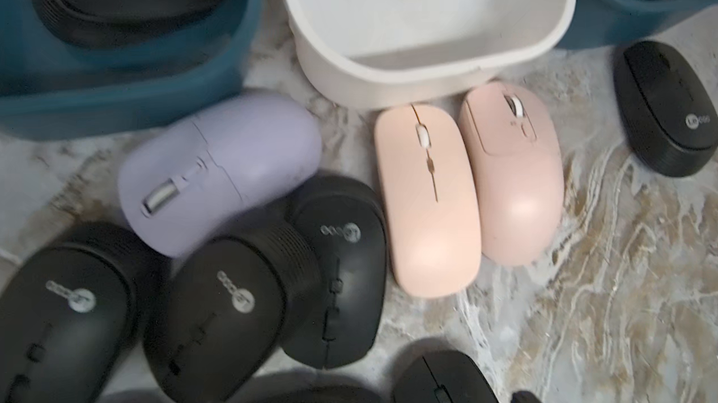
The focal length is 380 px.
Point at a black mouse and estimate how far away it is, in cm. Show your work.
Location: (59, 330)
Endpoints: (1, 294), (113, 367)
Size in the image = √((113 − 1)² + (367 − 294)²) = 134 px
Actual size ≈ 5.7 cm
Depth = focal length × actual size ÷ size in the image = 380 × 5.7 ÷ 134 = 16.2 cm
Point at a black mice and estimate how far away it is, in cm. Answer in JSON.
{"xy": [335, 209], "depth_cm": 19.9}
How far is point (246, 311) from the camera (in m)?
0.166
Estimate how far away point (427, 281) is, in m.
0.217
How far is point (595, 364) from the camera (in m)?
0.249
